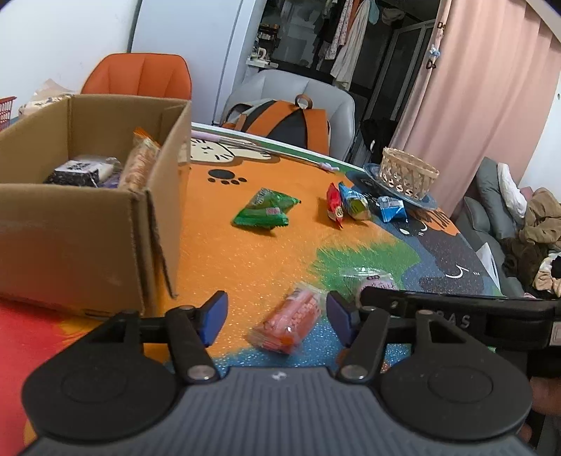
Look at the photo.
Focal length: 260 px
Let me know the depth of the woven basket at [409, 174]. Roughly is fine.
about 392 mm
Let me know the depth of the orange snack packet at [293, 323]. Roughly is fine.
about 169 mm
Let me know the depth of pixel [289, 355]. Roughly is fine.
about 160 mm
Let me know the depth of the green packet at [265, 214]. Roughly is fine.
about 251 mm
Let me know the depth of pixel [476, 281]. Roughly is fine.
about 304 mm
Let me know the depth of the cardboard box at [88, 225]. Roughly is fine.
about 89 mm
